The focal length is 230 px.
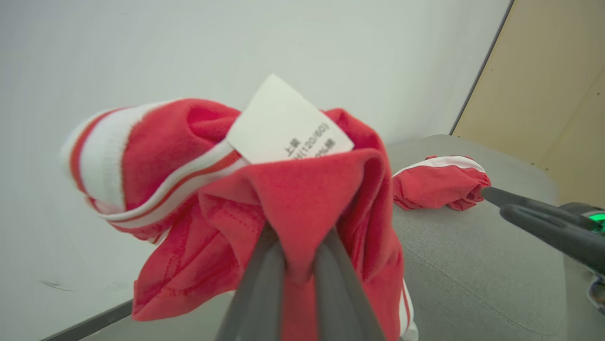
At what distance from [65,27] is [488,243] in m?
0.67

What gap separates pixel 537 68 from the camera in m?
1.19

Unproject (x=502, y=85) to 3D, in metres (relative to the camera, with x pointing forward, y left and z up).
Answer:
(1.328, -1.178, 0.461)

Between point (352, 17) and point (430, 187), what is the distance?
41.0cm

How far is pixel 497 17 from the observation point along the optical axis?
46.79 inches

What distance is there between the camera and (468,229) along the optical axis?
1.342 feet

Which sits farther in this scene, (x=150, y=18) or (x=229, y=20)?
(x=229, y=20)

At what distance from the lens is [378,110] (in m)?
0.80

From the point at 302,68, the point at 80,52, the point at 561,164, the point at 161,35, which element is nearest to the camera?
the point at 80,52

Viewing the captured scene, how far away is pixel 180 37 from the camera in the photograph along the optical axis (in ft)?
1.08

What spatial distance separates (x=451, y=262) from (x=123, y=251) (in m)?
0.57

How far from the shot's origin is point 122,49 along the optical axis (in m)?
0.29

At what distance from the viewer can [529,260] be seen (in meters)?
0.37

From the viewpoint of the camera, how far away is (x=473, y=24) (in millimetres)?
1005

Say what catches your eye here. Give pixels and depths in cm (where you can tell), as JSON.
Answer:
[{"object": "tan panel", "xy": [557, 94], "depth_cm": 114.9}, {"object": "fabric", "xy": [293, 198]}]

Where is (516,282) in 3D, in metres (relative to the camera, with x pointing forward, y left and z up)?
(0.330, -0.320, -0.178)

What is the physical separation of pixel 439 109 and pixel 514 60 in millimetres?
563

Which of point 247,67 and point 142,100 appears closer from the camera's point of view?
point 142,100
